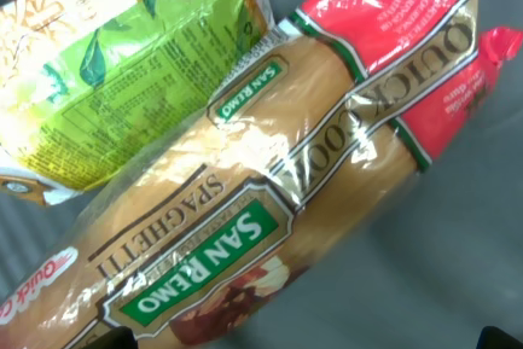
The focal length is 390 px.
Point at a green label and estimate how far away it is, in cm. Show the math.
Pixel: (253, 224)
Opposite edges: (135, 320), (267, 212)
Size in the image = sqrt((267 - 135)^2 + (320 - 212)^2) = 171 px
Real size ≈ 6.4 cm
Depth = focal length * real size / size in the image = 390 * 6.4 / 171 = 14.6 cm
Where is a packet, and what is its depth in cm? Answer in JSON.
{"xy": [347, 100], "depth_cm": 13.6}
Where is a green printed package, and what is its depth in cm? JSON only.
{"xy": [99, 64], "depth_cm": 13.9}
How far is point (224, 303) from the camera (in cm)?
15.3
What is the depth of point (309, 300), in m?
0.188
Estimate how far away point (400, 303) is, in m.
0.181
